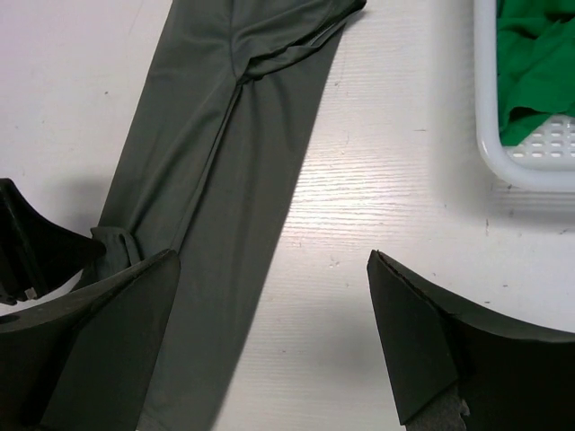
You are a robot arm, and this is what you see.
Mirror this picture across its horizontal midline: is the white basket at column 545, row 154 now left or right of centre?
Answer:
right
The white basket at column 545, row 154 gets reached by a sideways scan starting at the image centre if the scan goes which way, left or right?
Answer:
right
